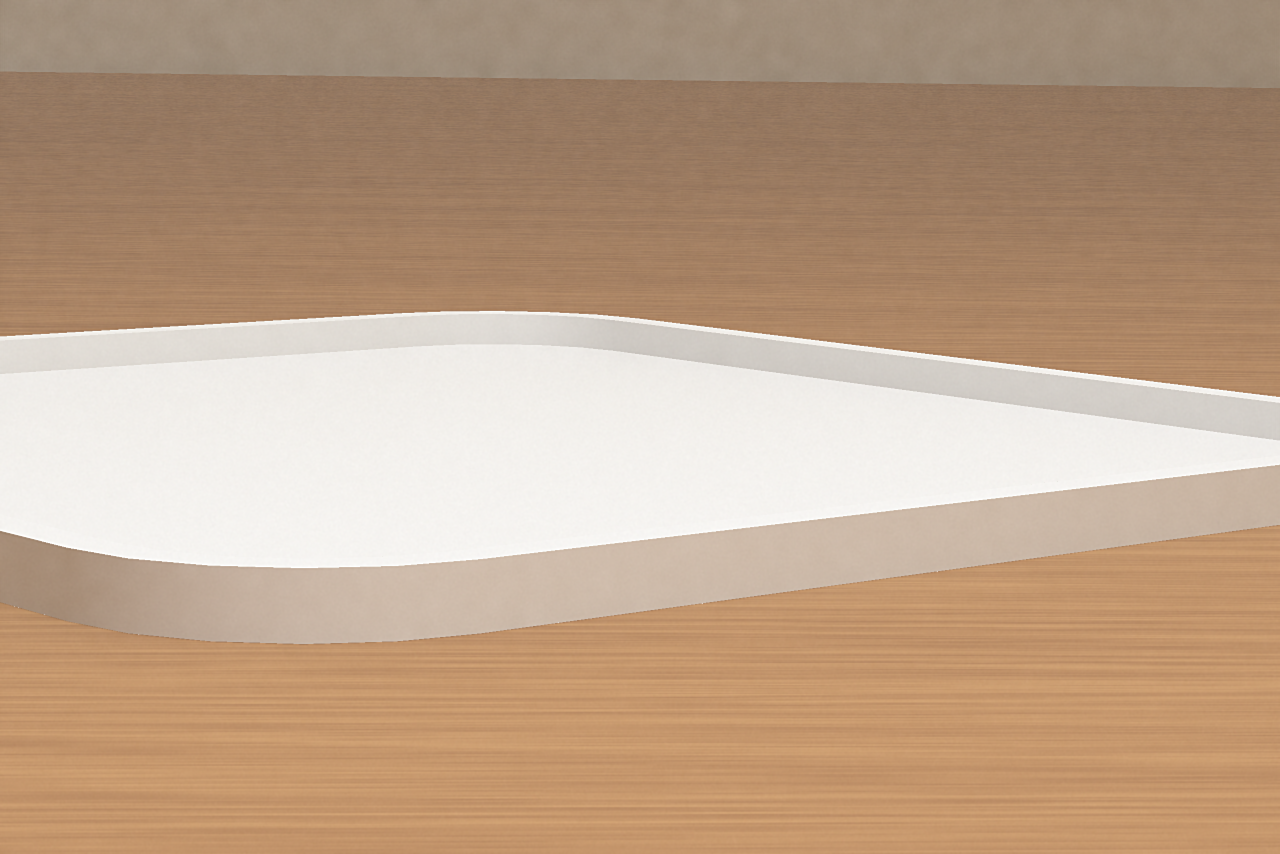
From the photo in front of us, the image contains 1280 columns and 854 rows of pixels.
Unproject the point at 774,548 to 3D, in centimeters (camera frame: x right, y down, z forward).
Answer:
(2.1, 1.9, 52.1)

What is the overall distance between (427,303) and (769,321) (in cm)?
11.0

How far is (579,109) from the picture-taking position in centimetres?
294.2

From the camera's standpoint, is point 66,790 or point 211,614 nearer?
point 66,790

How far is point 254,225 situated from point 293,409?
64.7cm

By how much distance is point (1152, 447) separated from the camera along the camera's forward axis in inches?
26.79

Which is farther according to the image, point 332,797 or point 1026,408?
point 1026,408

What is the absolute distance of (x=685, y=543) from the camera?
1.669 ft

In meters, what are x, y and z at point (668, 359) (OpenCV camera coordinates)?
(0.007, -0.017, 0.837)

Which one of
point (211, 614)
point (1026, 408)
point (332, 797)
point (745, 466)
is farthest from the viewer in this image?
point (1026, 408)

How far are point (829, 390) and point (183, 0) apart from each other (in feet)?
11.27

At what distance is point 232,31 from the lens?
13.538 ft

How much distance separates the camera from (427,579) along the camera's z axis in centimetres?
47.9

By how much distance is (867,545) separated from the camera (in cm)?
53.4

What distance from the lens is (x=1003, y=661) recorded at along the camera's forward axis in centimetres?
47.0

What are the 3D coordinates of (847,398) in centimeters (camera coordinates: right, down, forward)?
(4.6, -0.6, 75.8)

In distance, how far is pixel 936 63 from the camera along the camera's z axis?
4195mm

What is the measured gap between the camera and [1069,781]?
397 millimetres

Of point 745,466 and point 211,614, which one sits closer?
point 211,614

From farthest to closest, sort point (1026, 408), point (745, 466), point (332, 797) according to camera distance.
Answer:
point (1026, 408), point (745, 466), point (332, 797)

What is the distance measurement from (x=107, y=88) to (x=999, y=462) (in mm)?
2838

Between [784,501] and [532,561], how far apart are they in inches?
4.58

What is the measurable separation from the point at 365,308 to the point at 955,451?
360mm
